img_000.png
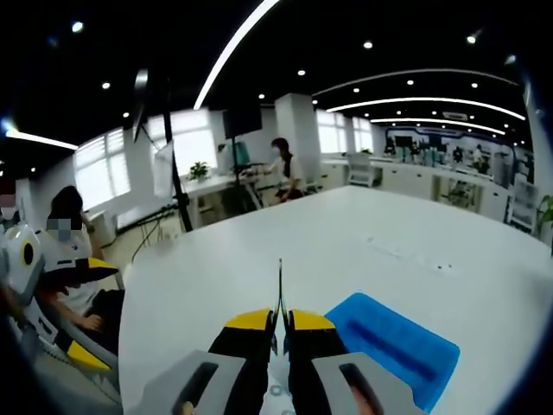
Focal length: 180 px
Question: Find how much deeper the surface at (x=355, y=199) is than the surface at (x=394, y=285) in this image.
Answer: About 51.4 centimeters

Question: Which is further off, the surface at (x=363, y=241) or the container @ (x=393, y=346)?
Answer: The surface at (x=363, y=241)

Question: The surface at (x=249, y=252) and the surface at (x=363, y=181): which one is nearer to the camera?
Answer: The surface at (x=249, y=252)

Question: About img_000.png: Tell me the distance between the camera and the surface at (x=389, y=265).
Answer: About 31.7 centimeters

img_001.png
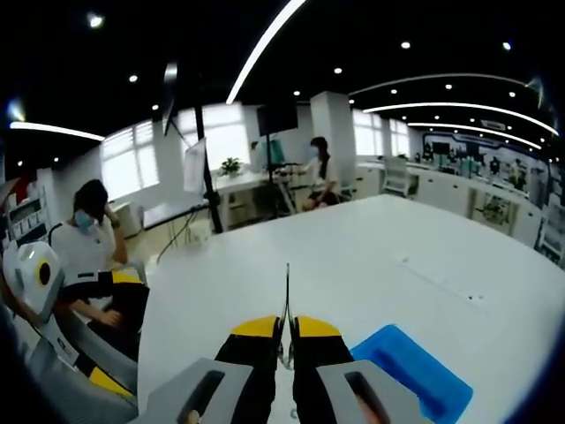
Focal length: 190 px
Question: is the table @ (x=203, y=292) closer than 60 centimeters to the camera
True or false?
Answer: True

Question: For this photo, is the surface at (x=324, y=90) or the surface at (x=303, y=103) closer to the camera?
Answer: The surface at (x=324, y=90)

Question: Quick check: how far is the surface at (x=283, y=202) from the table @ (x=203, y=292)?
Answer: About 208.7 centimeters

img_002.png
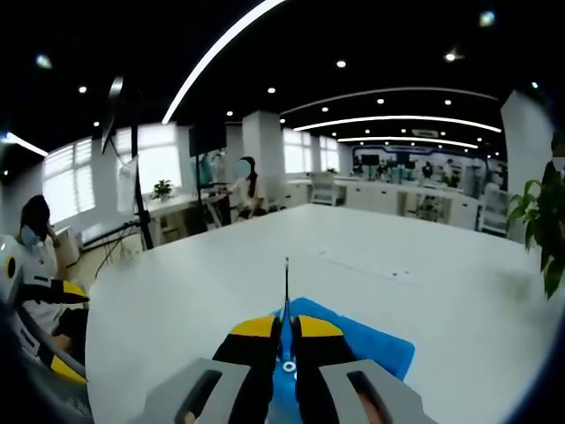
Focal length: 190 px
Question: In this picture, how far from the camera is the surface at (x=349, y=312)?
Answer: About 26.9 centimeters

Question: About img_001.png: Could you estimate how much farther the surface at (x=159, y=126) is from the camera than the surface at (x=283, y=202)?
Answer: About 70.7 centimeters

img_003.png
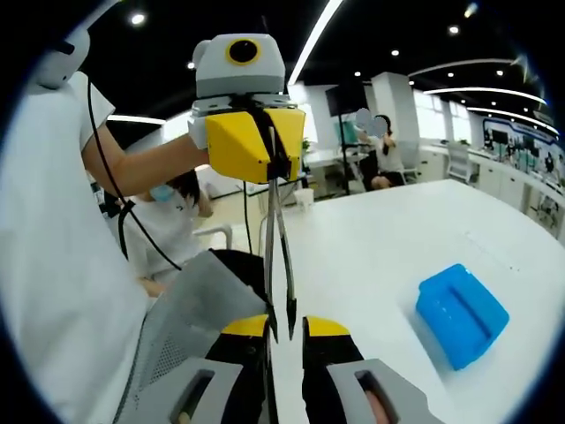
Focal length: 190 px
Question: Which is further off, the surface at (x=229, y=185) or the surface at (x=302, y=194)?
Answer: The surface at (x=229, y=185)

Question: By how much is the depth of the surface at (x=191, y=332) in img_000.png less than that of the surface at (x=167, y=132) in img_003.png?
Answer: 365.5 centimeters

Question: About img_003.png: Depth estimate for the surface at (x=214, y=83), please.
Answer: About 11.2 centimeters

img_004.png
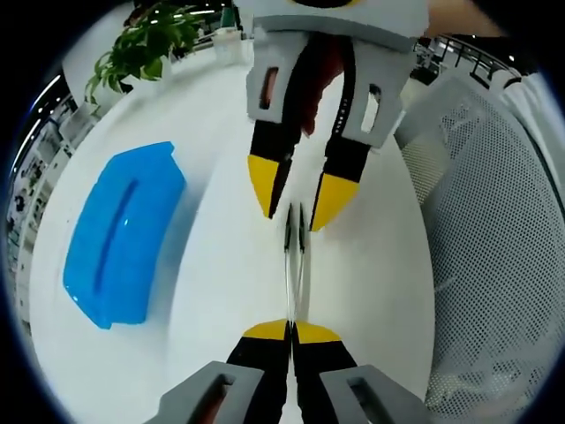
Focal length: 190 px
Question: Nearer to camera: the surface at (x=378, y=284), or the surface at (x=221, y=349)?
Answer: The surface at (x=221, y=349)

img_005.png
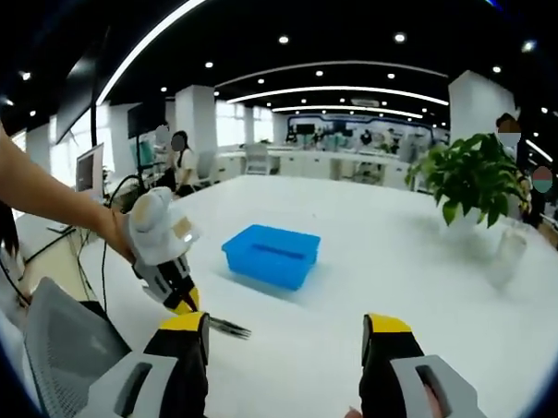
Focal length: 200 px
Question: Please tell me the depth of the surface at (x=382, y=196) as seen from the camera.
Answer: About 82.5 centimeters

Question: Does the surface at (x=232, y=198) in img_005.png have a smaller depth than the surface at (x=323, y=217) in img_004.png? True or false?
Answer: False

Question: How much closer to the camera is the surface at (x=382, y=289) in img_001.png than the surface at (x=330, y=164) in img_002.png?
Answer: 515.6 centimeters

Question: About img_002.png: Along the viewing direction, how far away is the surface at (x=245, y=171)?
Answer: About 209.2 centimeters

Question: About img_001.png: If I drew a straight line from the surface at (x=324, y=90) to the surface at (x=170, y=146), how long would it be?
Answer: About 362.4 centimeters

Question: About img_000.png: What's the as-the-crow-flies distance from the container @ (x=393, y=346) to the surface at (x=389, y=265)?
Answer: About 19.4 centimeters

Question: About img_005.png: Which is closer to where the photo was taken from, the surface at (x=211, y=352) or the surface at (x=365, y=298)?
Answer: The surface at (x=211, y=352)

